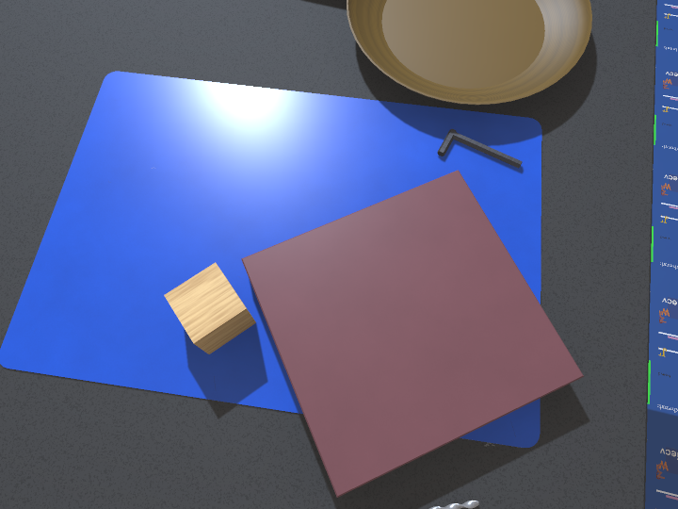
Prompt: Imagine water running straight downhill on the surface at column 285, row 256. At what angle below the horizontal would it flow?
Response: 0°

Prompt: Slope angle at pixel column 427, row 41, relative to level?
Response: 0°

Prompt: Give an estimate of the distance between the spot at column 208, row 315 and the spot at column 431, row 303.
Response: 14 centimeters

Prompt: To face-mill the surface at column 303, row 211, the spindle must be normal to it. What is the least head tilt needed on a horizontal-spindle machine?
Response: 90°

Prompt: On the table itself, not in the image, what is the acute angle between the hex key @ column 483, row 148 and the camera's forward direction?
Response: 59°

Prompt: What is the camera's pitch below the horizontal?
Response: 69°

